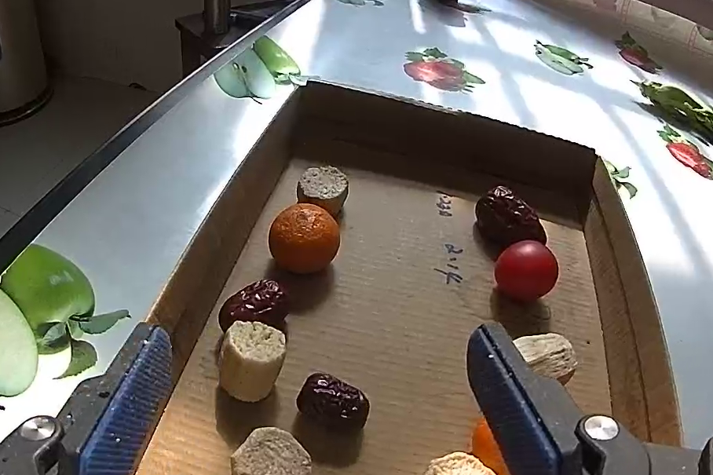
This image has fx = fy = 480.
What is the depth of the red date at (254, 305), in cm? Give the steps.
Physical size: about 2.8 cm
Opposite edges: (222, 305), (289, 305)
Apparent size = 289 - 222 = 67 px
Distance = focal length * physical size / apparent size = 480 * 2.8 / 67 = 20.1 cm
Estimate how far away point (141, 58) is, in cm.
167.4
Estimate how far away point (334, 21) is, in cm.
47.2
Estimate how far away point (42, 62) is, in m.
1.653
